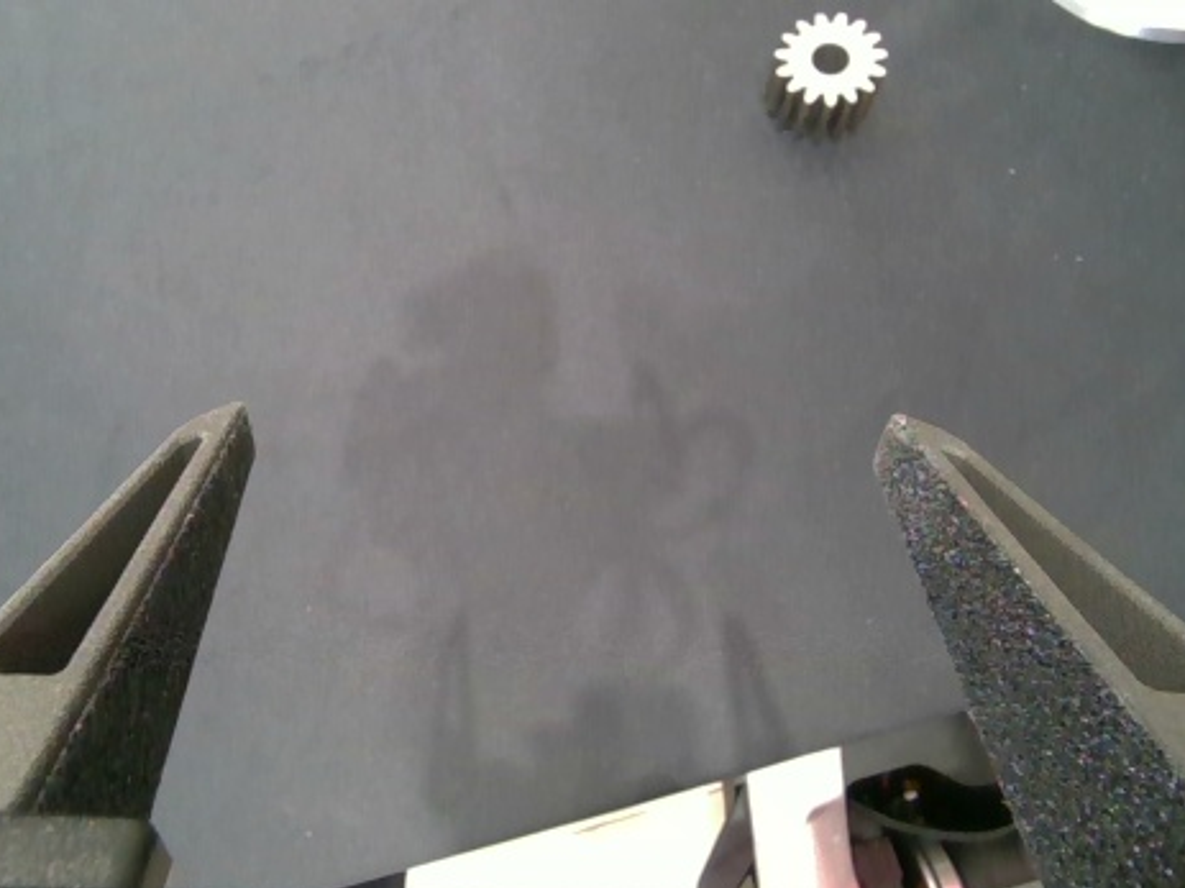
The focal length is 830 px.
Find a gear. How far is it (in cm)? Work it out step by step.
Position in the image: (830, 55)
Edge pixels: (779, 62), (875, 87)
Size in the image = √((875 − 779)² + (87 − 62)²) = 99 px
Actual size ≈ 3.8 cm
Depth = focal length × actual size / size in the image = 830 × 3.8 / 99 = 31.9 cm
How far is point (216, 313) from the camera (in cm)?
36.2
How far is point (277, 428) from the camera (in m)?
0.35
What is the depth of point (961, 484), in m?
0.10
